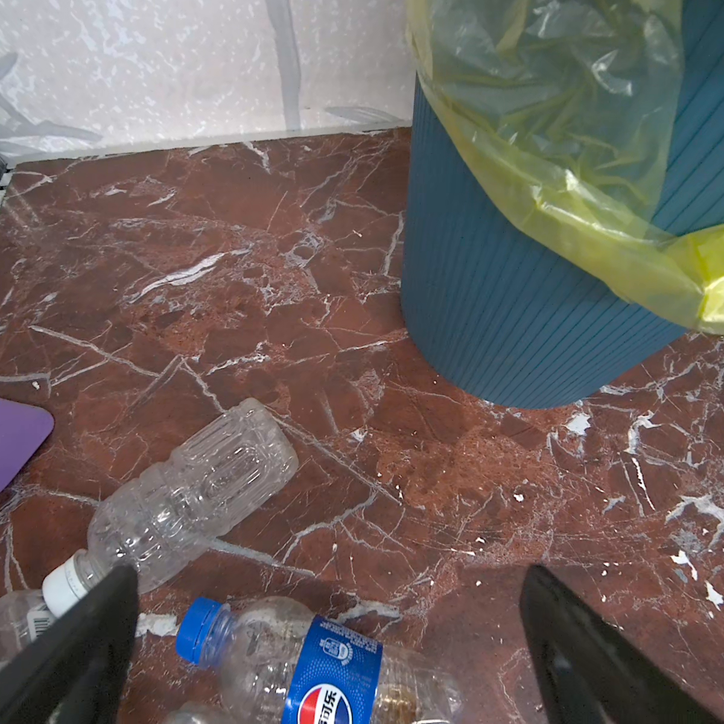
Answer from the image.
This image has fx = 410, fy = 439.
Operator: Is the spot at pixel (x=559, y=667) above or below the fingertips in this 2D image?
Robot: below
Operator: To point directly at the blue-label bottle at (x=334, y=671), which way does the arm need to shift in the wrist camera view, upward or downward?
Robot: down
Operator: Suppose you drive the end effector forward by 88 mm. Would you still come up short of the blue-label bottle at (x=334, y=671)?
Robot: nope
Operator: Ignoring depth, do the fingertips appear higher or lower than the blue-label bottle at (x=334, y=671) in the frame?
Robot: higher
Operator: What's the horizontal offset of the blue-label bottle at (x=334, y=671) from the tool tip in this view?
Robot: right by 3 mm
